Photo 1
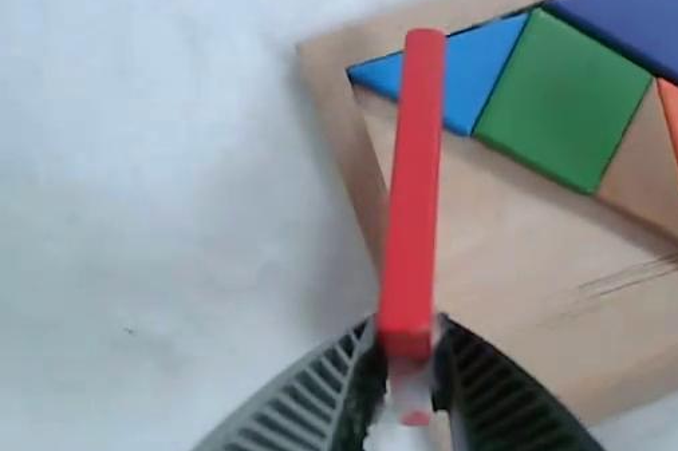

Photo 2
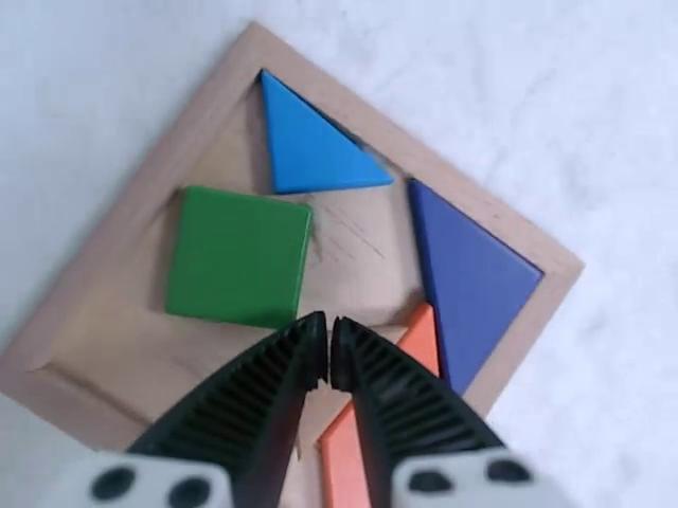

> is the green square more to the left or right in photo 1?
right
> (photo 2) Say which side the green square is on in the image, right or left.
left
